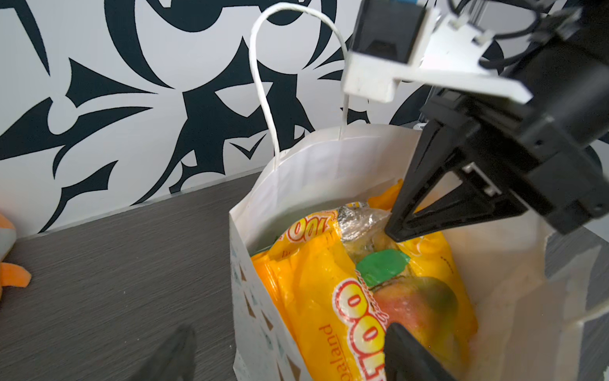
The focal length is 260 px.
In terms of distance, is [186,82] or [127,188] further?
[127,188]

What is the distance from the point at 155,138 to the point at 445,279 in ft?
1.570

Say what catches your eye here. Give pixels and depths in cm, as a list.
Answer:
- yellow-orange packet [325,315]: 16.8 cm

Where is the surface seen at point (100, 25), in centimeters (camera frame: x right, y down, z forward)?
(-27.7, -20.7, 33.5)

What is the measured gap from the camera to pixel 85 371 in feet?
0.980

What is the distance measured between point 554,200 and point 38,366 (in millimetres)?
510

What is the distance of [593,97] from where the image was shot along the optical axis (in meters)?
0.132

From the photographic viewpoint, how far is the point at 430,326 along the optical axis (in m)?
0.190

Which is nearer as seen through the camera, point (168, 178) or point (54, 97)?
point (54, 97)

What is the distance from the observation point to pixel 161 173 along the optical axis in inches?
19.69

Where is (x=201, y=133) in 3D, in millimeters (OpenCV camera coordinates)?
(-202, -105, 502)

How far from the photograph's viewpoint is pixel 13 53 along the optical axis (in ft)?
0.998

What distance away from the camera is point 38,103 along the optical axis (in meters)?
0.344

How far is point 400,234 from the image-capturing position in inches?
8.03

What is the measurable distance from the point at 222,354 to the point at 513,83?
1.240ft

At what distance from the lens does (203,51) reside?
0.422 meters

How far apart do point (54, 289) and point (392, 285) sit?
0.462 meters

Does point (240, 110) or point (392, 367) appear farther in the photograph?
point (240, 110)
